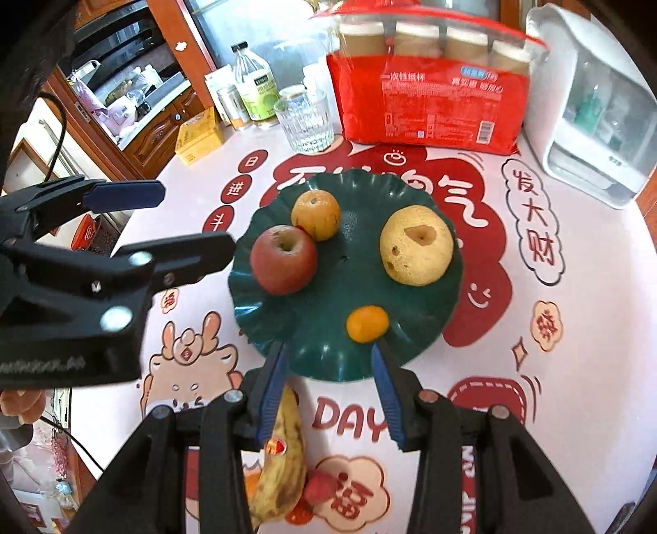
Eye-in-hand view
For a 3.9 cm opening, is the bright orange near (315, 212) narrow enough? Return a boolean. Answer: false
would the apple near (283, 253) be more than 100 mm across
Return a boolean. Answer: false
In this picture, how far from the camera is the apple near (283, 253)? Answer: 8.5 in
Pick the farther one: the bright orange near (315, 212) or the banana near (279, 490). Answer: the bright orange
